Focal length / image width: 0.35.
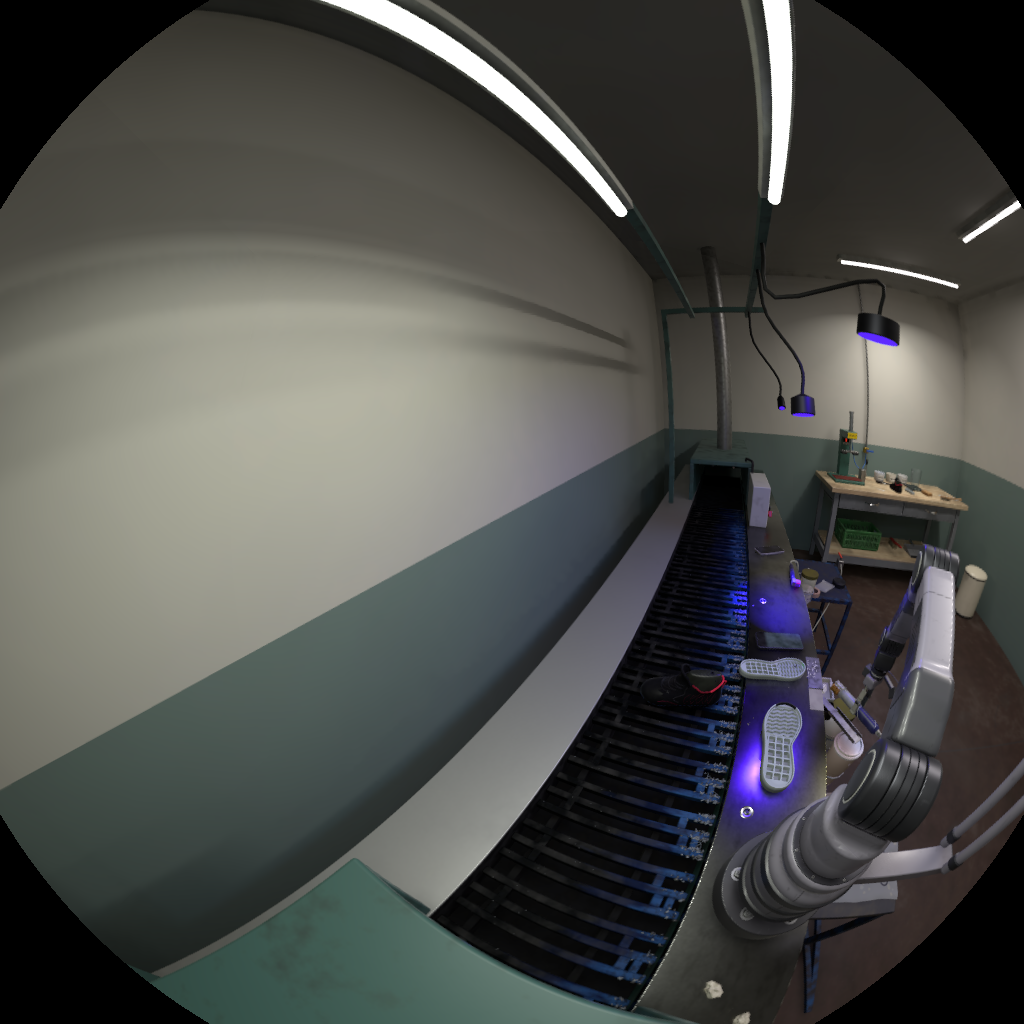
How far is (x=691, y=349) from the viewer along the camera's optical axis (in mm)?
2819

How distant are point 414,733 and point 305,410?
851 millimetres

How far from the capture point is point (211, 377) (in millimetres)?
394

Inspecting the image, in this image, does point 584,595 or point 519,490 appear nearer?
point 519,490

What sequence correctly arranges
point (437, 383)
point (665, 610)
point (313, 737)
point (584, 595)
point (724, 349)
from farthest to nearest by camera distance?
point (724, 349) → point (584, 595) → point (665, 610) → point (437, 383) → point (313, 737)

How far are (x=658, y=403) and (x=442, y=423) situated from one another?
105.72 inches

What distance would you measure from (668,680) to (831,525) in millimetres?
2555

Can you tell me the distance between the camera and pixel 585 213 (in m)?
1.458

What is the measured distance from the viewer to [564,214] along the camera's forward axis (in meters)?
1.265

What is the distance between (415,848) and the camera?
1.384 feet

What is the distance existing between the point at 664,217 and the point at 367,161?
6.272 feet

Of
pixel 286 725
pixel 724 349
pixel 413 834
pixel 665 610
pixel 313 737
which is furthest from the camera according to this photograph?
pixel 724 349

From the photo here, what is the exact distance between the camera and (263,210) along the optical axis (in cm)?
36.9

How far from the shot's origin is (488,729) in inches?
28.06

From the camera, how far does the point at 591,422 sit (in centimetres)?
162.5

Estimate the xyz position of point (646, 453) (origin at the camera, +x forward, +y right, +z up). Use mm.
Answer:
(2620, 1042, 453)

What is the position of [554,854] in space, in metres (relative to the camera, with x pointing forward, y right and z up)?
(0.422, 0.075, -0.602)

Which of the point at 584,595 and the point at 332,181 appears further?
the point at 584,595

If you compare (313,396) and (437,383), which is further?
(437,383)

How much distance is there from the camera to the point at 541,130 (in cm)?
29.1

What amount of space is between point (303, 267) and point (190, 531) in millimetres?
503

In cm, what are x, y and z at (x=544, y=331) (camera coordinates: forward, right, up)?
(120.1, 12.0, 66.4)

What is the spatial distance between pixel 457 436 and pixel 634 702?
80.8 cm
